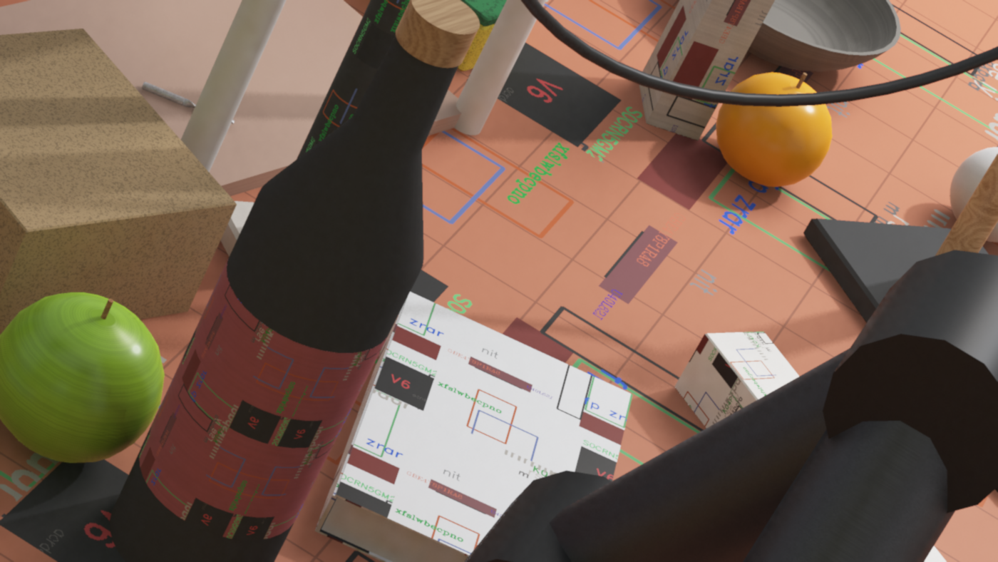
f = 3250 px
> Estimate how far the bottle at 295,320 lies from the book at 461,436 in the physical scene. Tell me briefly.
approx 0.8 feet
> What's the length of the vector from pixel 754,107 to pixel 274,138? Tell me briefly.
They're about 1.0 feet apart.
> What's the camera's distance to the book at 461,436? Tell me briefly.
Somewhere near 5.2 feet.
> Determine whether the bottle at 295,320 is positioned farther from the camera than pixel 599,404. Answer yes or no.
no
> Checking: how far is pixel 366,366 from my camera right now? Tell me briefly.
I'd estimate 4.6 feet.
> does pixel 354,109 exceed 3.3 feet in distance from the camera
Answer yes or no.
yes
